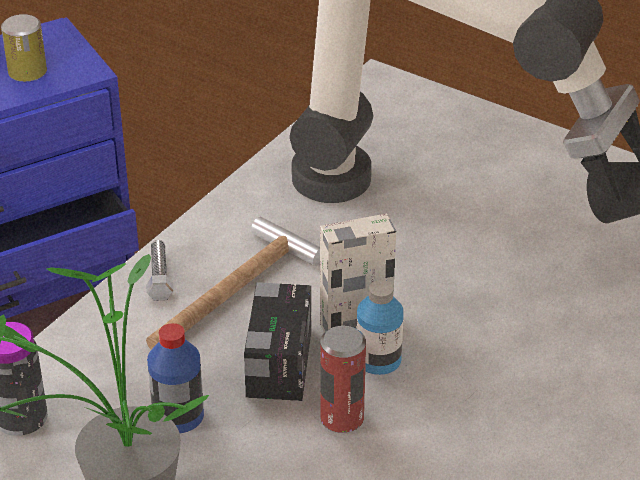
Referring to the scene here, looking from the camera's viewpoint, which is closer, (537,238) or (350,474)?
(350,474)

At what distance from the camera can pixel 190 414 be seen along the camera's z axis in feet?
5.966

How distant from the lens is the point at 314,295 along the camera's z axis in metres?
2.027

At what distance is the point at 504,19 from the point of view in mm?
1898

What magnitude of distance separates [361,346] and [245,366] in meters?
0.166

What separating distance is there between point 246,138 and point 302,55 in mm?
412

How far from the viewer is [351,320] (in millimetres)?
1945

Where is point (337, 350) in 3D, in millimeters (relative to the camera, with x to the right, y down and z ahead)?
(20, 127, 1749)

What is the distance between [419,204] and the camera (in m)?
2.180

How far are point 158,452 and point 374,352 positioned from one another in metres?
0.342

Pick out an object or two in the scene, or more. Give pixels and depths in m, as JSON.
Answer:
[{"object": "box", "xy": [353, 265], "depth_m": 1.887}]

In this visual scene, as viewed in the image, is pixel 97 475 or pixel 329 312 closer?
pixel 97 475

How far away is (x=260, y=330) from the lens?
1860 mm

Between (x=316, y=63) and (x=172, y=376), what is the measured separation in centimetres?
52.9

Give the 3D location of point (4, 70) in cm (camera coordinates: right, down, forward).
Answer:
(-60.9, -32.7, 293.7)

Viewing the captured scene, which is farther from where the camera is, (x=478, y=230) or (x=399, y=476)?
(x=478, y=230)

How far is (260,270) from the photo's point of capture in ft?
6.708

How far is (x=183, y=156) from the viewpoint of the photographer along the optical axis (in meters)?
3.762
